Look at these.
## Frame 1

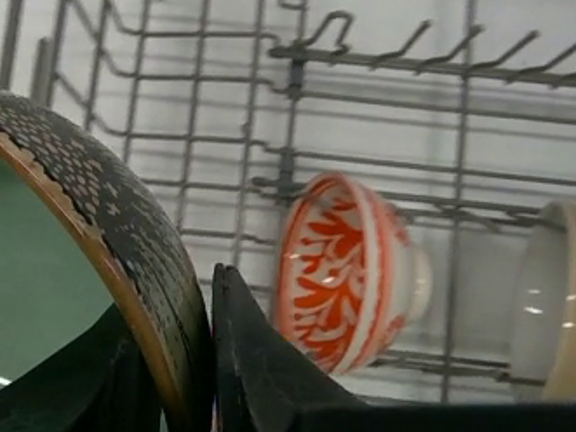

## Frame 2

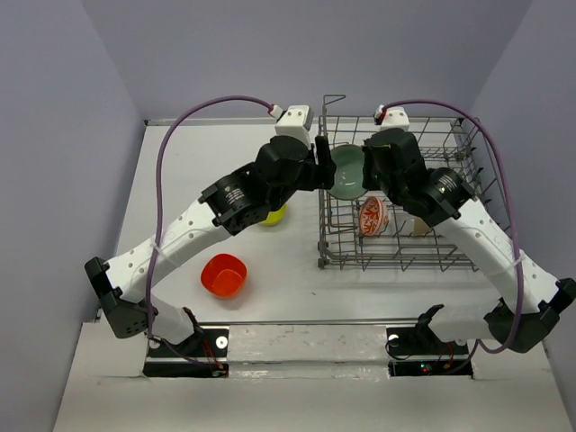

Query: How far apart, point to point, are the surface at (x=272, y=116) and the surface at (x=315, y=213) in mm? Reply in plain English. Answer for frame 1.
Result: Straight-line distance, the surface at (x=272, y=116) to the surface at (x=315, y=213): 77 millimetres.
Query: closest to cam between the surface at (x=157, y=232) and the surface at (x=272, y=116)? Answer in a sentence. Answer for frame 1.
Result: Of the surface at (x=157, y=232) and the surface at (x=272, y=116), the one in front from the camera's view is the surface at (x=157, y=232).
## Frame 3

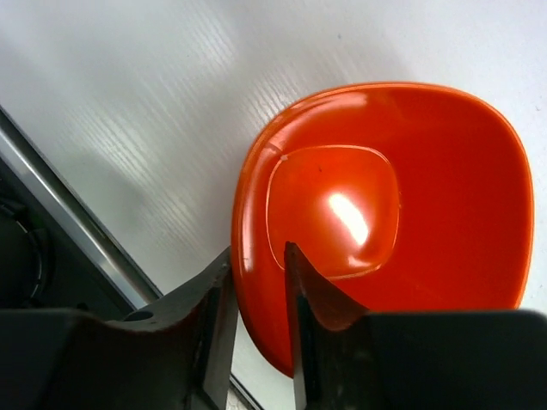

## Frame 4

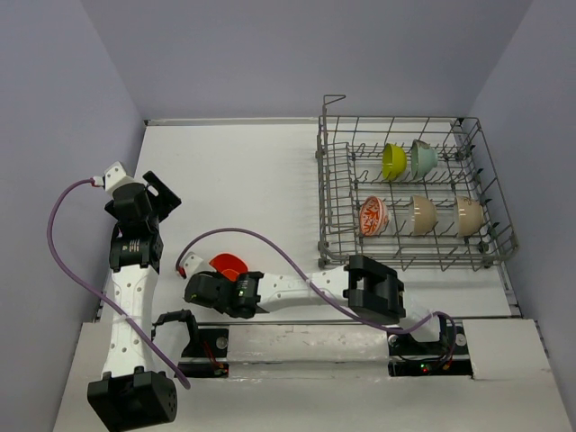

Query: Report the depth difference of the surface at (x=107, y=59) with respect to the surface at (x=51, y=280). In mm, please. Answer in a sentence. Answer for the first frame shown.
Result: The surface at (x=107, y=59) sits deeper in the scene than the surface at (x=51, y=280), by 301 millimetres.
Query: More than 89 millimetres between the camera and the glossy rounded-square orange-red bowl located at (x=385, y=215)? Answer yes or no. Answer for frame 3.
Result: yes
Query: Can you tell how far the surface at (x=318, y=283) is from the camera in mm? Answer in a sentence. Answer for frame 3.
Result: Seen from the camera, the surface at (x=318, y=283) lies at a depth of 98 millimetres.
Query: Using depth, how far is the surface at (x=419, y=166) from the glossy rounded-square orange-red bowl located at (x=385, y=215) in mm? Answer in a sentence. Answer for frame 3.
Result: The distance separating the surface at (x=419, y=166) and the glossy rounded-square orange-red bowl located at (x=385, y=215) is roughly 34 millimetres.
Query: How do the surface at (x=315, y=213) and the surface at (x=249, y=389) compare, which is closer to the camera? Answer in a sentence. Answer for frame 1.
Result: In the depth comparison of the surface at (x=315, y=213) and the surface at (x=249, y=389), the closer one is the surface at (x=249, y=389).
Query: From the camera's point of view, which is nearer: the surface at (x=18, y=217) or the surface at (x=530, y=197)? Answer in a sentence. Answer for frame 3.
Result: Of the surface at (x=530, y=197) and the surface at (x=18, y=217), the one nearer the lens is the surface at (x=530, y=197).
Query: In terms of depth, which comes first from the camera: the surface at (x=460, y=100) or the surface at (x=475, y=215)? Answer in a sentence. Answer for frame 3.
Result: Weighing the surface at (x=460, y=100) against the surface at (x=475, y=215) for camera distance, the nearer is the surface at (x=460, y=100).
